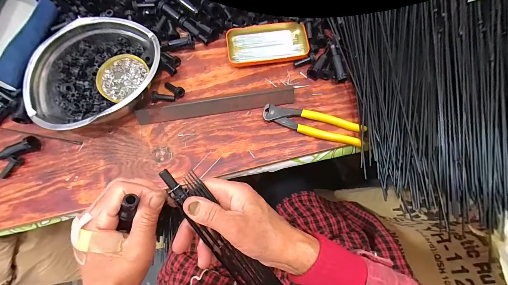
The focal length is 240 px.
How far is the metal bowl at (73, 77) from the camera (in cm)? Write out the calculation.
Endpoints: (24, 74), (156, 73)
True size: about 21.8 cm
Apparent size = sqrt((156 - 24)^2 + (74 - 73)^2) = 132 px
Depth = focal length * true size / apparent size = 240 * 21.8 / 132 = 39.6 cm
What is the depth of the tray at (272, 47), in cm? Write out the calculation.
Endpoints: (227, 48), (307, 38)
True size: about 14.9 cm
Apparent size = sqrt((307 - 227)^2 + (48 - 38)^2) = 81 px
Depth = focal length * true size / apparent size = 240 * 14.9 / 81 = 44.1 cm
